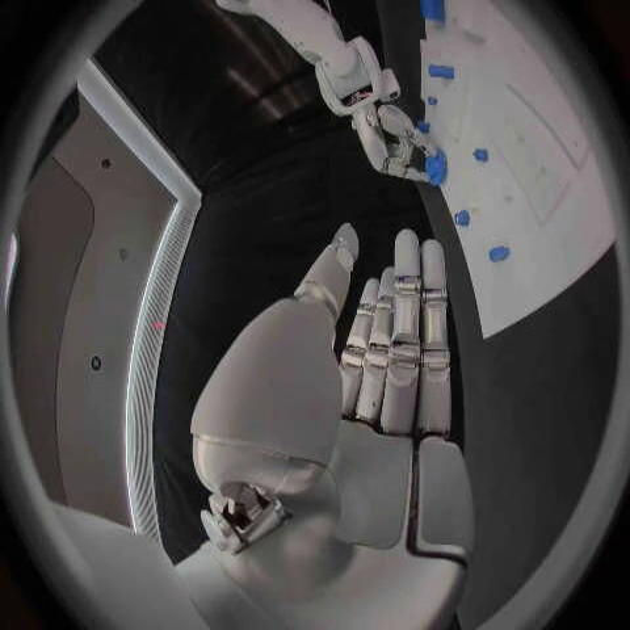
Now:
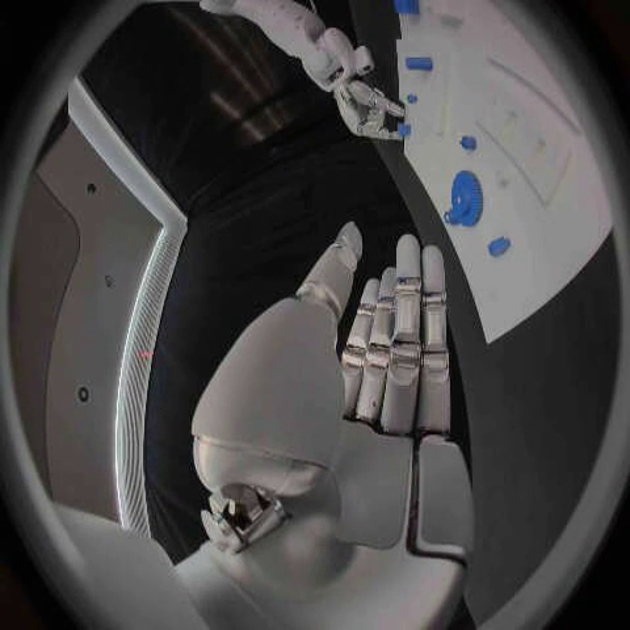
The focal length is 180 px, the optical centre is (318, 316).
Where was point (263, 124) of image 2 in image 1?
[280, 102]
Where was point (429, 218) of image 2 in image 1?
[441, 213]
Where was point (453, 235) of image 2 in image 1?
[461, 235]
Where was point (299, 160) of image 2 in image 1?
[316, 141]
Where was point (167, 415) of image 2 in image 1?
[178, 384]
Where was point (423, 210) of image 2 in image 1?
[435, 207]
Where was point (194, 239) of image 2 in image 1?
[209, 214]
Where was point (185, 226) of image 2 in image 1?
[200, 201]
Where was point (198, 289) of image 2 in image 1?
[212, 263]
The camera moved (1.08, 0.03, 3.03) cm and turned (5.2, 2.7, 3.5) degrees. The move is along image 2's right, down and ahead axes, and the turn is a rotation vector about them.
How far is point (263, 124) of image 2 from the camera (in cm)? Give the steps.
Match in image 1: (280, 102)
Lens distortion: too large to triangulate
Estimated depth: about 94.2 cm
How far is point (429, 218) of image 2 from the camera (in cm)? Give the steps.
Match in image 1: (441, 213)
Lens distortion: too large to triangulate
Estimated depth: about 27.0 cm
